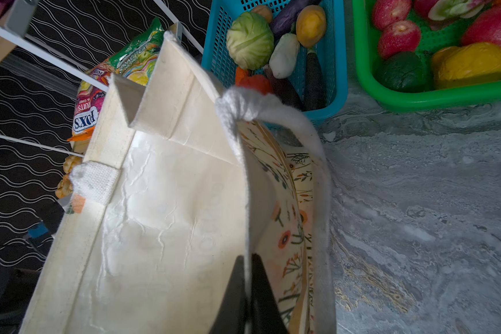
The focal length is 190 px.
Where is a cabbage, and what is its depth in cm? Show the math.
Position in the image: (249, 42)
Endpoints: (226, 40), (273, 40)
Apparent size = 273 - 226 = 47 px
True size ≈ 9.2 cm
Depth = focal length · true size / apparent size = 190 · 9.2 / 47 = 37.2 cm
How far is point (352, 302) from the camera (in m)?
0.28
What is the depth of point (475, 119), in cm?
26.8
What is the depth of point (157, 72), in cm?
14.5
